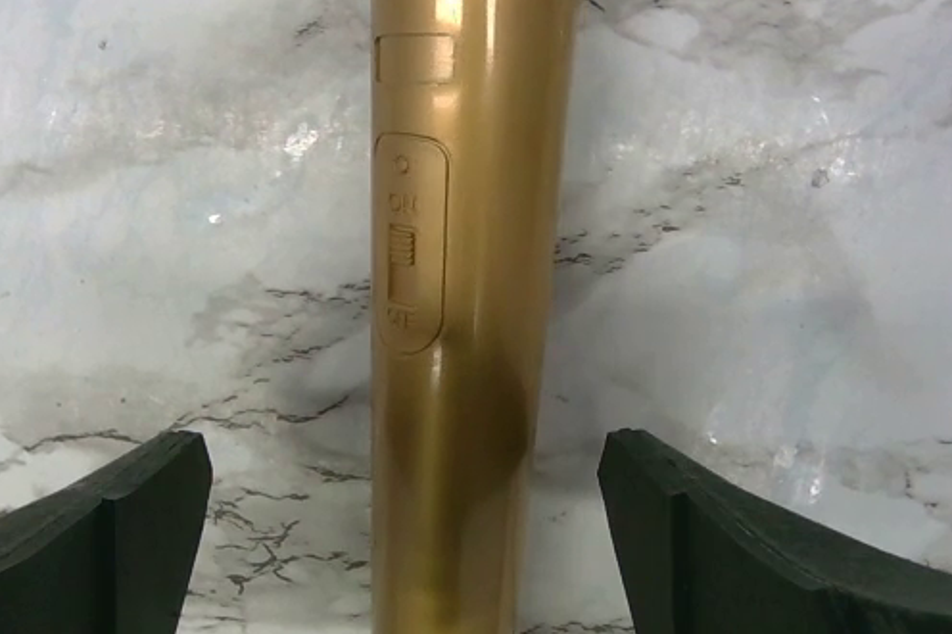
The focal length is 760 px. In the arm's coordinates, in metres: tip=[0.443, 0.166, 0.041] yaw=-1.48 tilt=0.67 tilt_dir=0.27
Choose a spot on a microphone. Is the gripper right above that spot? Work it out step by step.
Microphone: at (459, 327)
Spot straight below the gripper: (404, 449)
Gap right in the image ≈ 0.012 m
Gap up in the image ≈ 0.027 m
Image right, in the arm's axes = (cos(yaw), sin(yaw)) = (cos(-1.48), sin(-1.48)) = (0.091, -0.996)
Image up, in the arm's axes = (-sin(yaw), cos(yaw)) = (0.996, 0.091)
Move = gap right · image right + gap up · image up = 0.012 · (0.091, -0.996) + 0.027 · (0.996, 0.091) = (0.028, -0.009) m
Target = tip + move = (0.443, 0.166) + (0.028, -0.009) = (0.471, 0.157) m
Distance to move = √(0.028² + (-0.009)²) = 0.029 m
Lined up (within 0.02 m)? 0.029 ≥ 0.02, so no
